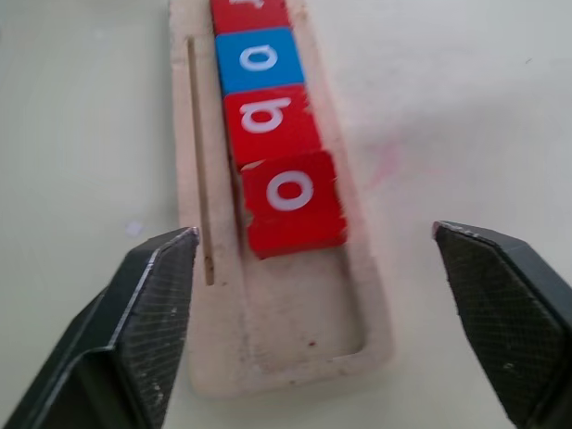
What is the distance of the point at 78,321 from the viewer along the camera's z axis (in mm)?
60

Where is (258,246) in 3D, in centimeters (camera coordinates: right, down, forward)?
(-0.8, 1.0, 11.1)

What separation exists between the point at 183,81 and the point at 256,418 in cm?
12.7

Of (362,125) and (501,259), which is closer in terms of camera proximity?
(501,259)

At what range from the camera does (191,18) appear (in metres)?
0.17

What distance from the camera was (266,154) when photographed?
4.89 inches

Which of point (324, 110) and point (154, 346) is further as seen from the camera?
point (324, 110)

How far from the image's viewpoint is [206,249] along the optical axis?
12.3 cm

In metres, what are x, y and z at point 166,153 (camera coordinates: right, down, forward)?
(-0.047, -0.024, 0.142)

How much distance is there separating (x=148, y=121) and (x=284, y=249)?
3.21 inches

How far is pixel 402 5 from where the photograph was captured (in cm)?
17.2

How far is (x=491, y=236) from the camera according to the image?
0.08 meters

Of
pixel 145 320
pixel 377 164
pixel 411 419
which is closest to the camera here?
pixel 145 320

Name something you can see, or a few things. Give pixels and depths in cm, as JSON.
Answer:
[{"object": "wooden tray", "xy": [279, 356], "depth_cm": 11.0}]

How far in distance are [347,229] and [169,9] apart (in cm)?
13.7

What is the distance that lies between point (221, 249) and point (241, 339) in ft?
0.10

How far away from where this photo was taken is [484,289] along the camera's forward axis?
0.08 metres

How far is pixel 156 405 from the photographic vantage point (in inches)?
2.60
